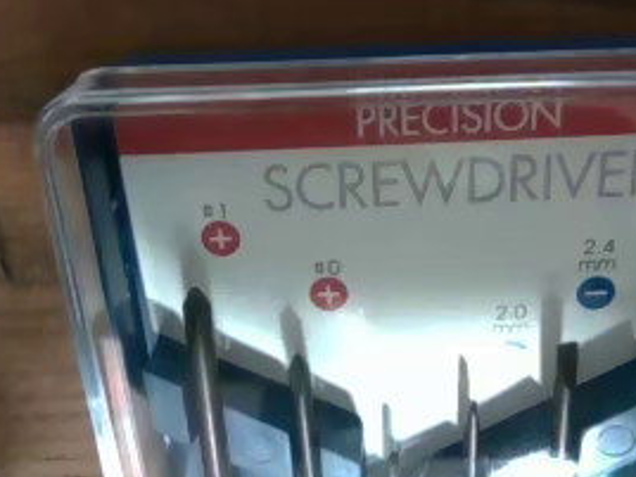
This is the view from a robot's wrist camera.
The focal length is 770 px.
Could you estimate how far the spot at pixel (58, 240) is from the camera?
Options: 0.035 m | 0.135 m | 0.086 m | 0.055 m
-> 0.086 m
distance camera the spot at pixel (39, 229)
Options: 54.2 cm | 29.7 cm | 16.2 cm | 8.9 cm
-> 8.9 cm
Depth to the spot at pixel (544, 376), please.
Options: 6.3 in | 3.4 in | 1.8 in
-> 3.4 in
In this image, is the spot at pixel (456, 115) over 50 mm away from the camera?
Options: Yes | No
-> Yes
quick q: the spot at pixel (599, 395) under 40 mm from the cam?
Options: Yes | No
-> No
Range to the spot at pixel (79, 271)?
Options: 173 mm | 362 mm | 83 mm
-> 83 mm
